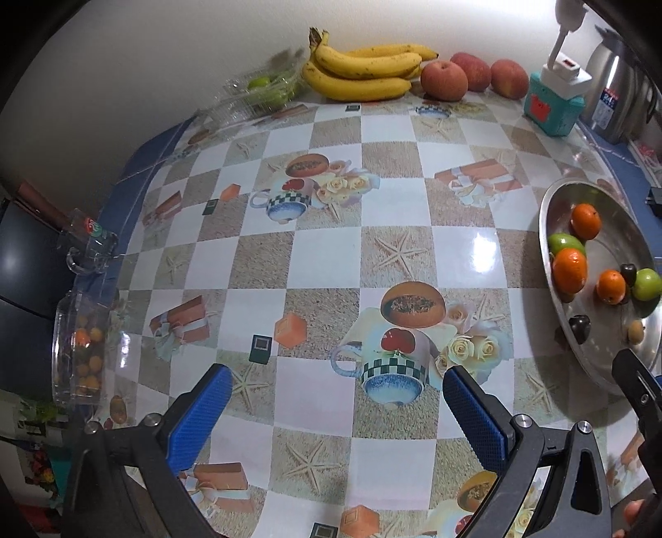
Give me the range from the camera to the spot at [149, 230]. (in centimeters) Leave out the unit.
32.5
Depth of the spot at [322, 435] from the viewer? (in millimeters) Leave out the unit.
169
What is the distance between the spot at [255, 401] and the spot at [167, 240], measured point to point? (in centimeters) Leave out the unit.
25.1
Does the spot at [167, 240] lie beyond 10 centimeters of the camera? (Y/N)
Y
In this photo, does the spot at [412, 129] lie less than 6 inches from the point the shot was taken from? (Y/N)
N
